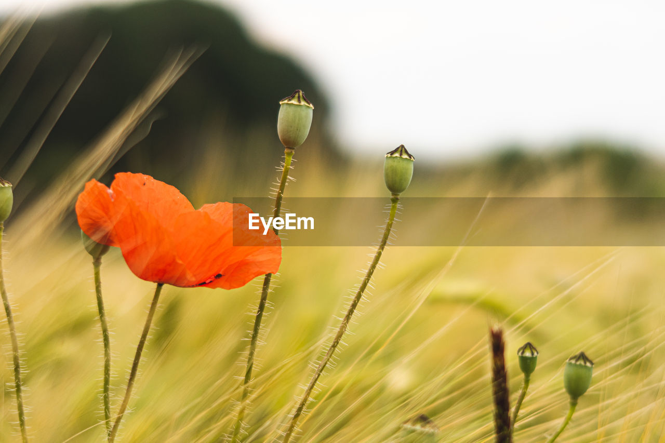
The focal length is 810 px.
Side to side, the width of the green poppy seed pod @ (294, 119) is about one centimetre.
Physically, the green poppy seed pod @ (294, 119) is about two centimetres in length.
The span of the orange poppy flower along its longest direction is six centimetres.
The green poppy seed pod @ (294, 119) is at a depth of twenty-five centimetres.
